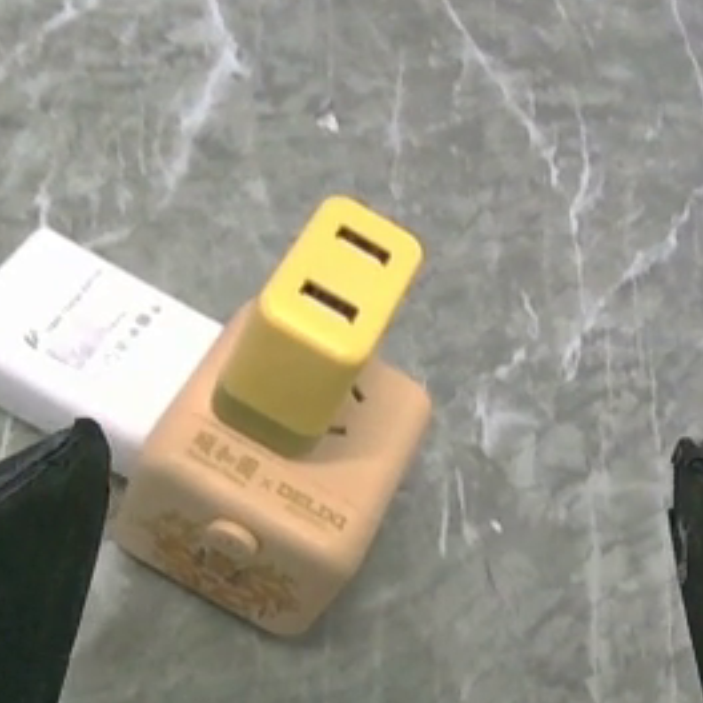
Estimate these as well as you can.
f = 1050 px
Question: Suppose a robot must pull the white adapter, not push it, so it ends up further off-centre in the image. Which side of the white adapter should the gripper hold, right or left?
a. left
b. right
Answer: a.

Question: Suppose the beige socket block at (256, 528) is pushed on its right side, camera view. Does it slide toward the white adapter?
a. yes
b. no
Answer: a.

Question: If y grows downward from the top of the photo, does the beige socket block at (256, 528) have a bigger y than the white adapter?
a. yes
b. no
Answer: a.

